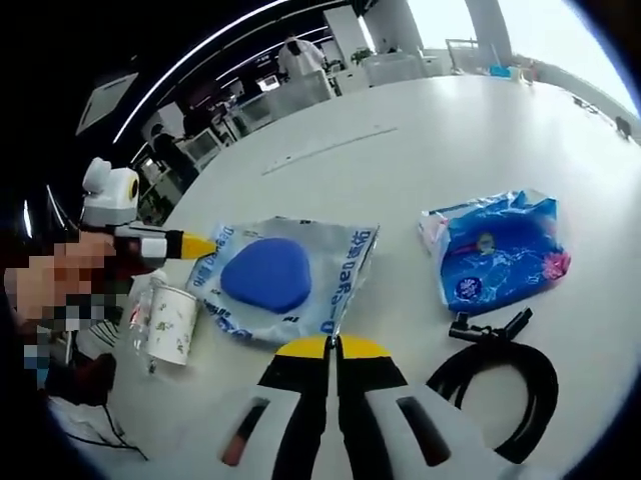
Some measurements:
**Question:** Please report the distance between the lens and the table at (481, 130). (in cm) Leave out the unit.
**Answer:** 26.4

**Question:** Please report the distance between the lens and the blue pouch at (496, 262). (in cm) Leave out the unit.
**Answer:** 12.8

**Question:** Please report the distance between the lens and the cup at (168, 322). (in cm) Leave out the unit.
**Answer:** 17.6

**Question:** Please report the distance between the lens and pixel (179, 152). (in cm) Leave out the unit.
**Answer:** 221.3

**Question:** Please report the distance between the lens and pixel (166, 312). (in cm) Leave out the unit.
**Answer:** 17.9

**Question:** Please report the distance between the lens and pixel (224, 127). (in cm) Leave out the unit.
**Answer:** 283.7

